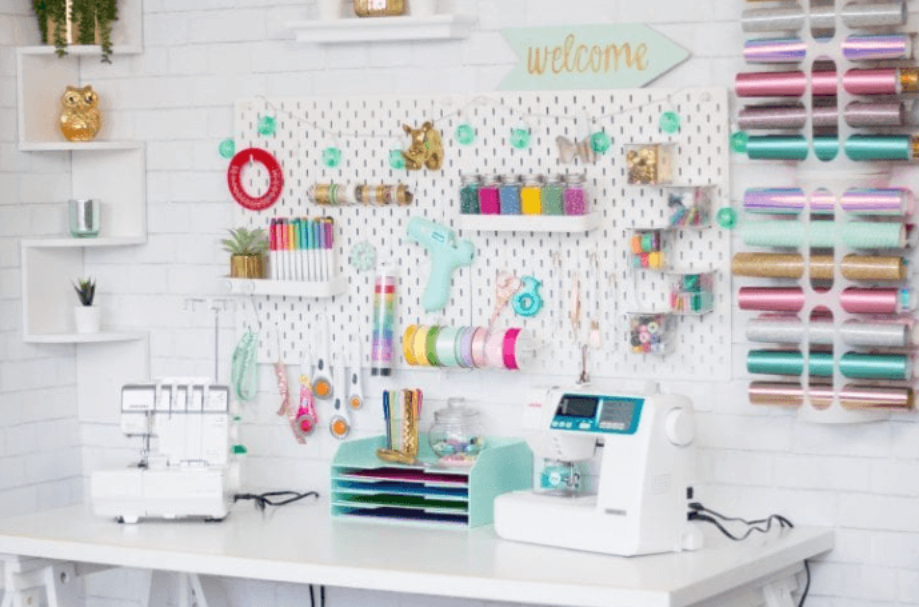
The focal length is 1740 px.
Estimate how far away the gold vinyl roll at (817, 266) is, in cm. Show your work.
Edge pixels: (731, 264), (906, 269)
Actual size ≈ 38.3 cm
Apparent size = √((906 - 731)² + (269 - 264)²) = 175 px
Depth = focal length × actual size / apparent size = 1740 × 38.3 / 175 = 380.8 cm
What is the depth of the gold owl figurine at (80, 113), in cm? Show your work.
Edge pixels: (81, 86), (80, 141)
Actual size ≈ 14.8 cm
Apparent size = √((81 - 80)² + (141 - 86)²) = 55 px
Depth = focal length × actual size / apparent size = 1740 × 14.8 / 55 = 468.2 cm
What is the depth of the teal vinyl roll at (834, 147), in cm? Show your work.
Edge pixels: (731, 146), (918, 148)
Actual size ≈ 41.0 cm
Apparent size = √((918 - 731)² + (148 - 146)²) = 187 px
Depth = focal length × actual size / apparent size = 1740 × 41.0 / 187 = 381.5 cm
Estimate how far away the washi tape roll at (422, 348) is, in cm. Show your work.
Edge pixels: (421, 324), (422, 366)
Actual size ≈ 10.2 cm
Apparent size = √((422 - 421)² + (366 - 324)²) = 42 px
Depth = focal length × actual size / apparent size = 1740 × 10.2 / 42 = 422.6 cm
